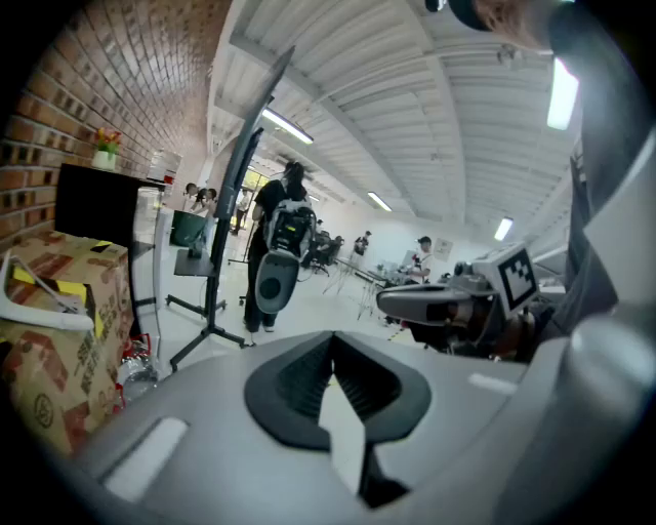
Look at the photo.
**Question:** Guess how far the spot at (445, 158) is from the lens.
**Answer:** 2.42 m

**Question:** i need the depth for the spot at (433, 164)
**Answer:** 2.76 m

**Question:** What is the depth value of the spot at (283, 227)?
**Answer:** 1.33 m

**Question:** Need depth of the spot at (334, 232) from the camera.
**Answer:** 5.46 m

